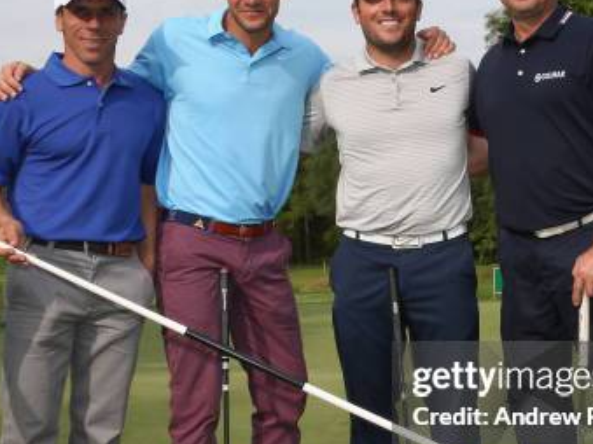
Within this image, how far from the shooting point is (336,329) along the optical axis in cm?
465

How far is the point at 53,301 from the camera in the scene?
13.5ft

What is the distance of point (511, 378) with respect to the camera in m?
4.46

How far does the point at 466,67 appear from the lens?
4564 millimetres

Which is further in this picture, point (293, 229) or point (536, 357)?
point (293, 229)

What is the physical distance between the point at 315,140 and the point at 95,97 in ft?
3.40

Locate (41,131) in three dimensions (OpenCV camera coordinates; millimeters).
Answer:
(-945, -333, 4121)

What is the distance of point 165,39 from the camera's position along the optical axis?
4602 mm

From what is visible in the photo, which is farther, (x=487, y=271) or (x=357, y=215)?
(x=487, y=271)

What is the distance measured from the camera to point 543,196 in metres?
4.24

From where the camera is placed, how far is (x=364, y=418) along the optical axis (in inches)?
167

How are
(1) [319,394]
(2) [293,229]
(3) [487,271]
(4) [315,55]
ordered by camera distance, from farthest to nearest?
(2) [293,229] → (3) [487,271] → (4) [315,55] → (1) [319,394]

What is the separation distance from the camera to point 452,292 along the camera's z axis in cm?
446

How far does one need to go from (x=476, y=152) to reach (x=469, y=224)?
30 centimetres

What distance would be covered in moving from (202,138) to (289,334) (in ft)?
2.99

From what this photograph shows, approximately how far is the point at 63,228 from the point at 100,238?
0.14 m

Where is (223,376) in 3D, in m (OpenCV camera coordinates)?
(-0.29, 0.62, 4.42)

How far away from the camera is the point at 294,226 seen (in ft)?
209

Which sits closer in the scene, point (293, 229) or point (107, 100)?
point (107, 100)

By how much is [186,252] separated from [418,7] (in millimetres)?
1365

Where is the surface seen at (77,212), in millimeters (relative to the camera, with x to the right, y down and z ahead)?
(-817, -36, 4152)

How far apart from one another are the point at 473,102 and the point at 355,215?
661 millimetres

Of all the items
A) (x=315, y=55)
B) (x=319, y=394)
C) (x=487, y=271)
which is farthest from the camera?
(x=487, y=271)
